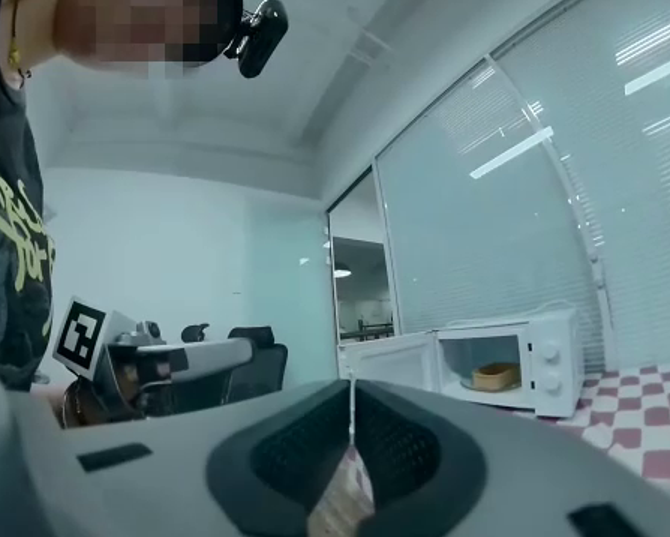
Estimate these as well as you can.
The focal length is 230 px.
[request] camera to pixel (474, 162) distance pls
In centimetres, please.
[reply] 99.9cm
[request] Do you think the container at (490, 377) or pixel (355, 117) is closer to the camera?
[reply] the container at (490, 377)
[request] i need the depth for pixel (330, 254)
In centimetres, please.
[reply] 239.2cm
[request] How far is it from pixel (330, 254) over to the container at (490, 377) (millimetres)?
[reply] 1960mm
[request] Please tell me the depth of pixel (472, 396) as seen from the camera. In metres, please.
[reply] 0.584m
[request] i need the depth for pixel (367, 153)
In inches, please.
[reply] 72.8in
